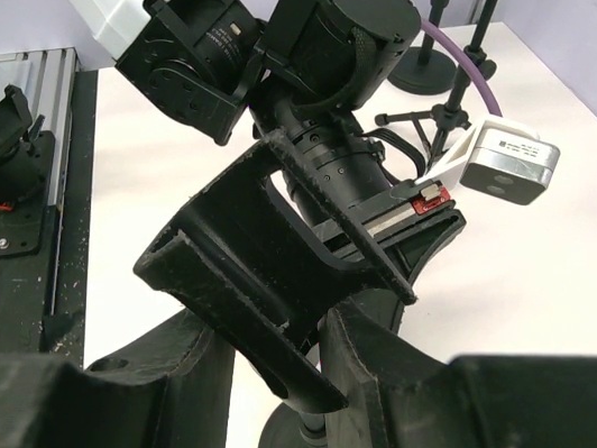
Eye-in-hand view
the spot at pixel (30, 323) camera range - 42 cm
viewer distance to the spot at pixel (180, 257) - 9 cm
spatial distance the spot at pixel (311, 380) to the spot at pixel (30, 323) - 42 cm
